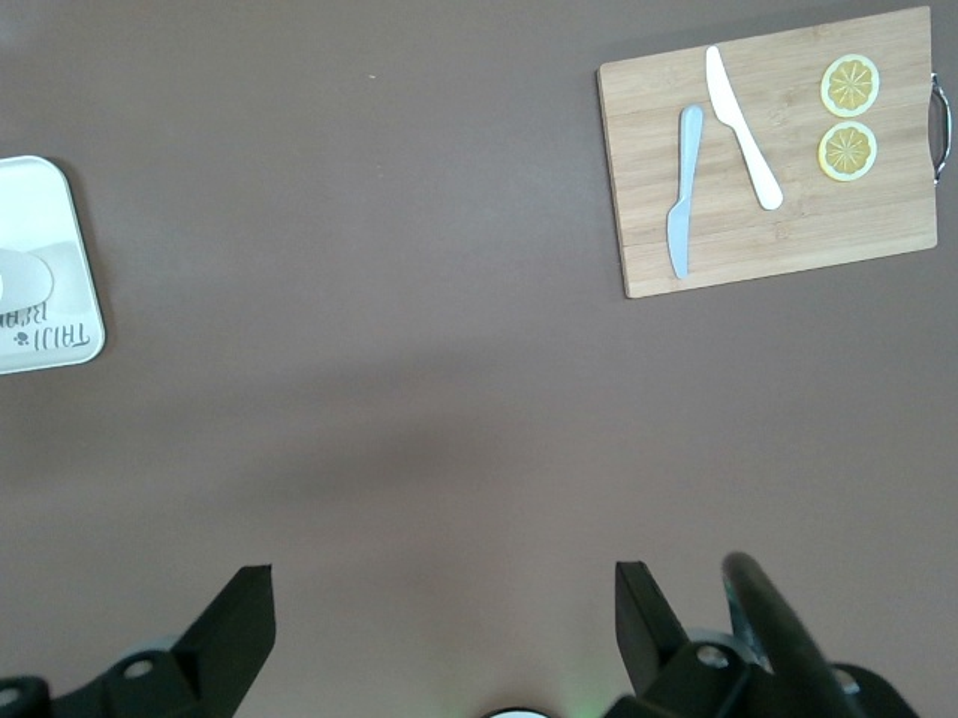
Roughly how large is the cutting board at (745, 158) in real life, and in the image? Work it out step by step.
Actual size ≈ 32.6 cm
Endpoints: (612, 181), (927, 127)
Apparent size = √((927 − 612)² + (181 − 127)²) = 320 px
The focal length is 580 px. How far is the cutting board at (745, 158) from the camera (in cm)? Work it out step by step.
Distance from the camera = focal length × actual size ÷ apparent size = 580 × 32.6 ÷ 320 = 59.1 cm
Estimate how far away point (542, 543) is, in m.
0.673
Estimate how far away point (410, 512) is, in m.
0.666
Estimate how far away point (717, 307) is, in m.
0.628
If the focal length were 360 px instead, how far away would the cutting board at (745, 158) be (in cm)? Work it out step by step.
Distance from the camera = focal length × actual size ÷ apparent size = 360 × 32.6 ÷ 320 = 36.7 cm
